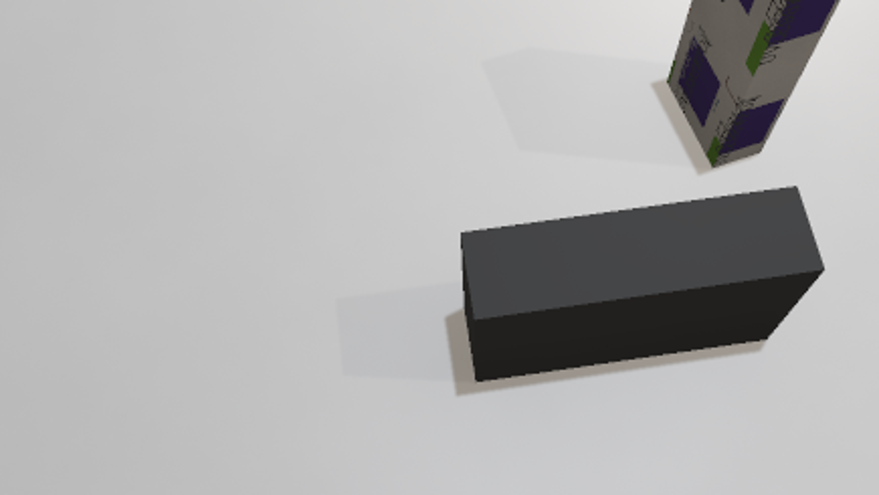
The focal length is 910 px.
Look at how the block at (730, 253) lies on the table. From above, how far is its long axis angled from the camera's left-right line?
approx. 8 degrees
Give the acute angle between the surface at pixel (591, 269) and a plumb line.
approx. 90 degrees
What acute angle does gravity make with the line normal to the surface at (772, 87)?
approx. 90 degrees
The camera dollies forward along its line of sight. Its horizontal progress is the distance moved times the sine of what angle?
approx. 26 degrees
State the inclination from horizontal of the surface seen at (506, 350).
approx. 90 degrees
